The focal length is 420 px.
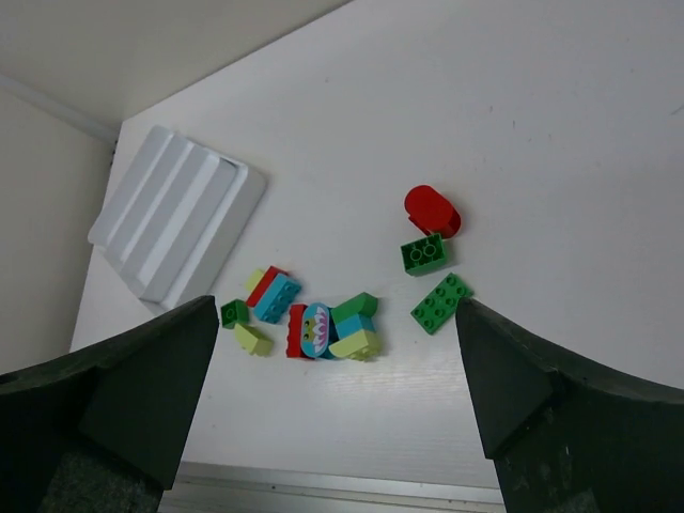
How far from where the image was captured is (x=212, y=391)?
575 millimetres

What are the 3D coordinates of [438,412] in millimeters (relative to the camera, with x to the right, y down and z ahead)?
(87, 158, 417)

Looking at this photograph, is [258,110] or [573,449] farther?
[258,110]

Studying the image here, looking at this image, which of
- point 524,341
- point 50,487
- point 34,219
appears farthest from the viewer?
point 34,219

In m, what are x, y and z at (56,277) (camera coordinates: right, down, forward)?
(-0.600, 0.048, 0.843)

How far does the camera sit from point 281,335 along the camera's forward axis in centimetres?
54.4

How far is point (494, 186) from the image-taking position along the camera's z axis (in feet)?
1.507

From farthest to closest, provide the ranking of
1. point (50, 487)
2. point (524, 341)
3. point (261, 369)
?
point (261, 369) → point (524, 341) → point (50, 487)

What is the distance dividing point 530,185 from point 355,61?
342mm

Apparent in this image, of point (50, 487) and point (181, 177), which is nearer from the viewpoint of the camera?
point (50, 487)

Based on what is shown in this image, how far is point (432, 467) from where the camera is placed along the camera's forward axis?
0.405m

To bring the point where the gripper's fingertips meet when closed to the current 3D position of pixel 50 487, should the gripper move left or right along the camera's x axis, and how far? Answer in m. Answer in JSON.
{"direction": "left", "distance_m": 0.045}

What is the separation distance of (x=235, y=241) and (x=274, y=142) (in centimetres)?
16.8

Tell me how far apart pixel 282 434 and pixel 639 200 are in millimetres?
454

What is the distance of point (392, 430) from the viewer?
0.436 m

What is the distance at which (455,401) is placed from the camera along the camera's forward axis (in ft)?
1.354

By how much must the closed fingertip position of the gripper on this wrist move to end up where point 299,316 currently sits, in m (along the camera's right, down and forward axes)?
(-0.056, 0.056, 0.352)

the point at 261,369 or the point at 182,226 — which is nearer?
the point at 261,369

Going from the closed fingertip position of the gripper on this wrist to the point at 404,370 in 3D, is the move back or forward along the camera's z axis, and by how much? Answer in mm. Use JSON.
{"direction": "forward", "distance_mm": 299}

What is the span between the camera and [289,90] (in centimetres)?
68.9

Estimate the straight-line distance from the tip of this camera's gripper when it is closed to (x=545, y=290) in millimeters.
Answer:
318

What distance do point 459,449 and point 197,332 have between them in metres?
0.347

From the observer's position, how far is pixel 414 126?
53.8cm

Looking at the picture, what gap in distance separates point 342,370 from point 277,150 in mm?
360

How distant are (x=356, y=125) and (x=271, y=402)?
0.386 metres

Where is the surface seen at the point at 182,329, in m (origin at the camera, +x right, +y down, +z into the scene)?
(-0.048, 0.022, 0.120)

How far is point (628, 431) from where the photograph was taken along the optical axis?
0.057 metres
